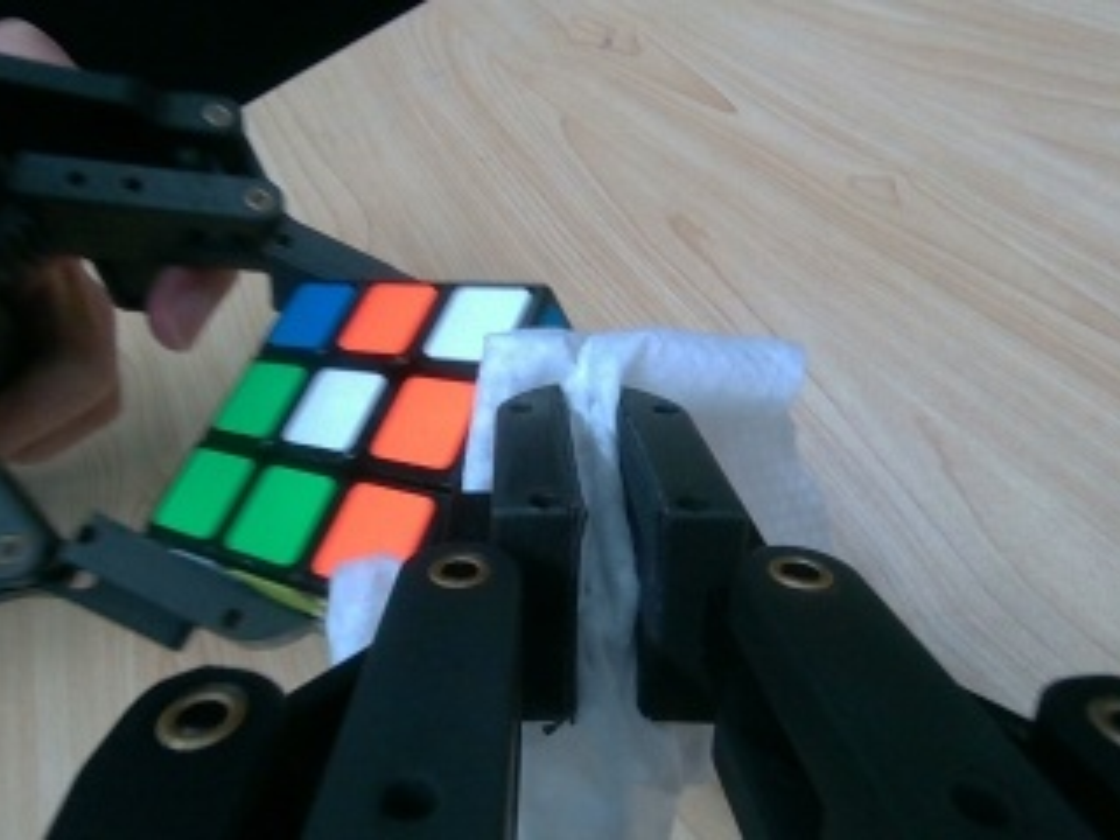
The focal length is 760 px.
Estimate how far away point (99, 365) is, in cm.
18.9
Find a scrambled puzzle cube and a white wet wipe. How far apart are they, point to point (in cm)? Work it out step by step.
Scrambled puzzle cube: pixel (355, 428), depth ≈ 11.8 cm
White wet wipe: pixel (726, 376), depth ≈ 12.1 cm
Difference in the image plane ≈ 5.9 cm
Depth difference = 12.1 - 11.8 = 0.3 cm
Total distance = √(difference in the image plane² + depth difference²) = √(5.9² + 0.3²) = 5.9 cm
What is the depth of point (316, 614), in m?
0.117
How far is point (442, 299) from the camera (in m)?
0.127
